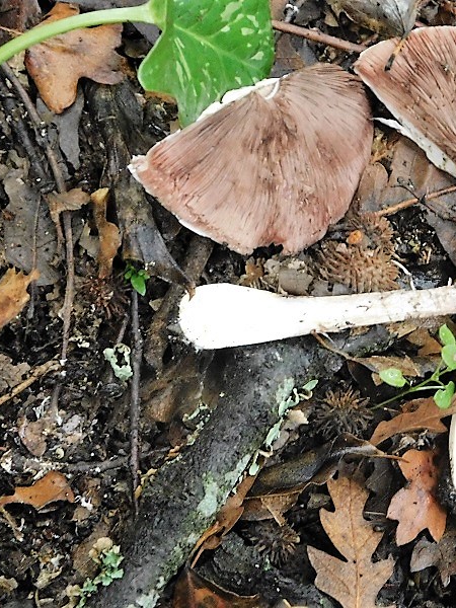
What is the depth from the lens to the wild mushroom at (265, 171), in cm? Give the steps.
Opposite edges: (177, 219), (365, 89)
True size across the line of sight ~ 10.6 cm
Apparent size = sqrt((365 - 177)**2 + (219 - 89)**2) = 229 px
Focal length ~ 1190 px
Distance from the camera = focal length * true size / apparent size = 1190 * 10.6 / 229 = 55.1 cm
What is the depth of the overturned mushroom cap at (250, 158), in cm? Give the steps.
Opposite edges: (170, 213), (360, 82)
True size across the line of sight ~ 10.7 cm
Apparent size = sqrt((360 - 170)**2 + (213 - 82)**2) = 231 px
Distance from the camera = focal length * true size / apparent size = 1190 * 10.7 / 231 = 55.1 cm
